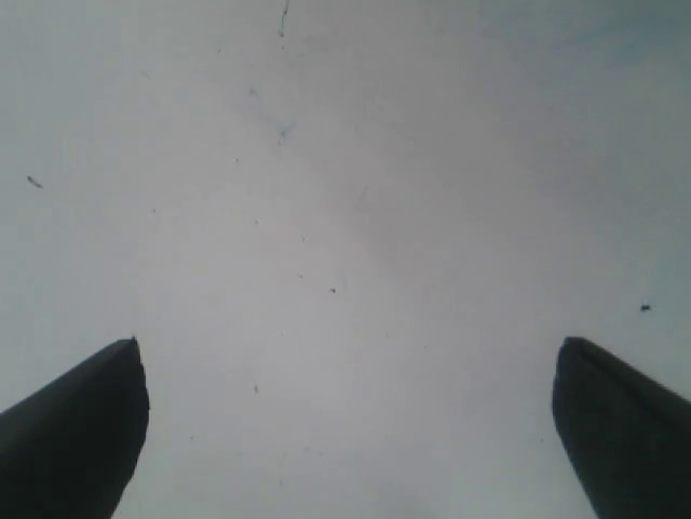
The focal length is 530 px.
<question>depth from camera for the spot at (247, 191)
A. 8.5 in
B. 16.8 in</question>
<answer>A. 8.5 in</answer>
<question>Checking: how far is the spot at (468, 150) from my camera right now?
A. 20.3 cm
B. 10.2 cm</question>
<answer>A. 20.3 cm</answer>
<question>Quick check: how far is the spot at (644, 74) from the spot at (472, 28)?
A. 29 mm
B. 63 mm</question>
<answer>B. 63 mm</answer>
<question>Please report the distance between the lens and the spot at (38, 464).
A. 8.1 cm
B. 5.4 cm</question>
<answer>A. 8.1 cm</answer>
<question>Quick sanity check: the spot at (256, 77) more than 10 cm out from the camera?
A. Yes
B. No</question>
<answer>A. Yes</answer>
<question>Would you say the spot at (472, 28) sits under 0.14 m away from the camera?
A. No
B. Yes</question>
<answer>A. No</answer>
